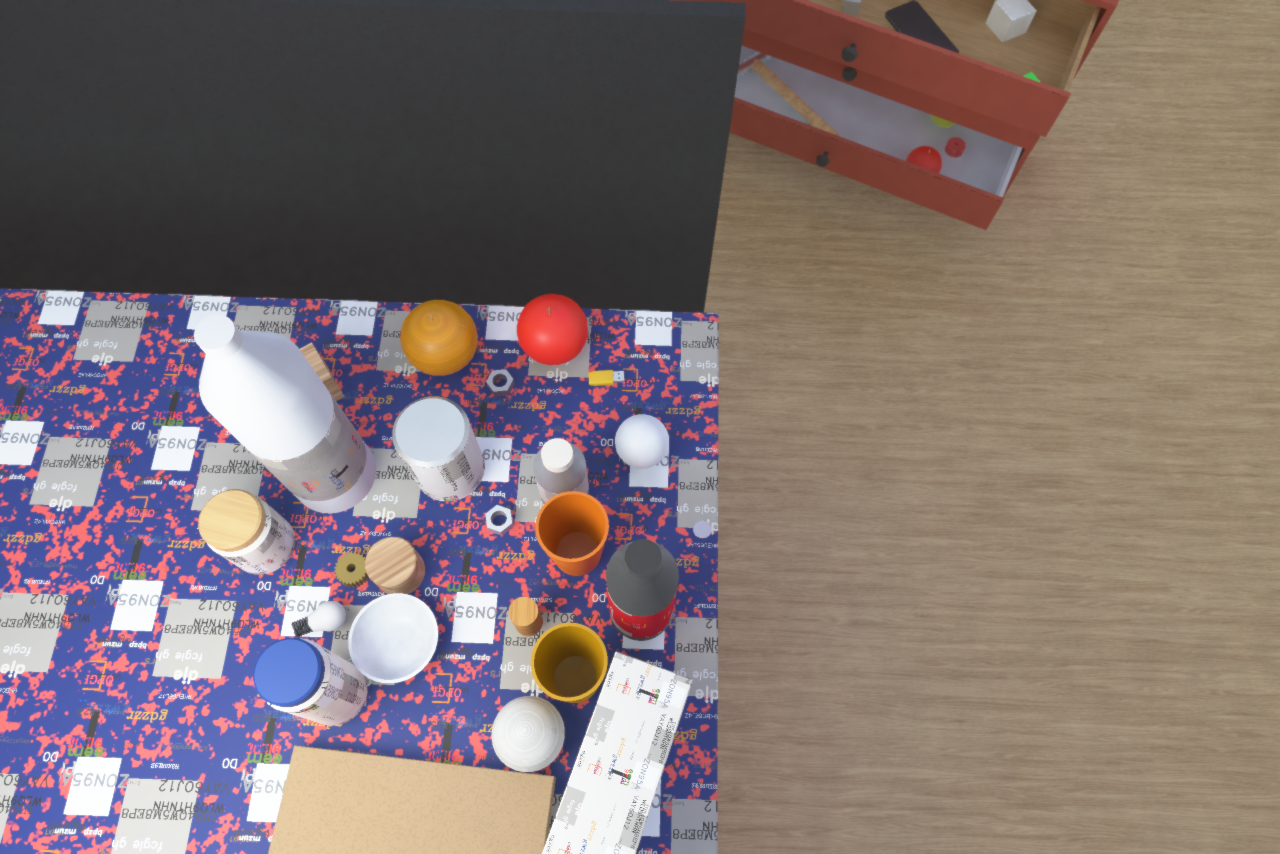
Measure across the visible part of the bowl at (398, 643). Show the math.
Actual size ~ 8.2 cm
Endpoints: (363, 608), (422, 667)
Size in the image = sqrt((422 - 363)**2 + (667 - 608)**2) = 83 px
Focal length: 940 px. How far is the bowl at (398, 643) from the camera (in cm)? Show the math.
Depth = focal length * actual size / size in the image = 940 * 8.2 / 83 = 92.9 cm
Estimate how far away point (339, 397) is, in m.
1.026
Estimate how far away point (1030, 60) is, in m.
1.675
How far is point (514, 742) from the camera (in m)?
0.830
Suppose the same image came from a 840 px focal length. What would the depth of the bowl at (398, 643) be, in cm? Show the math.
Depth = focal length * actual size / size in the image = 840 * 8.2 / 83 = 83.0 cm
